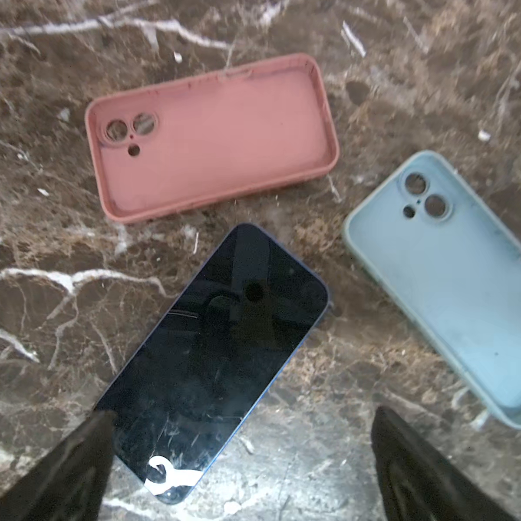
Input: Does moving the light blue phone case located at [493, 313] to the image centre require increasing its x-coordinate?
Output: no
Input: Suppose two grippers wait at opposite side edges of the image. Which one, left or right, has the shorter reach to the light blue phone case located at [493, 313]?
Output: right
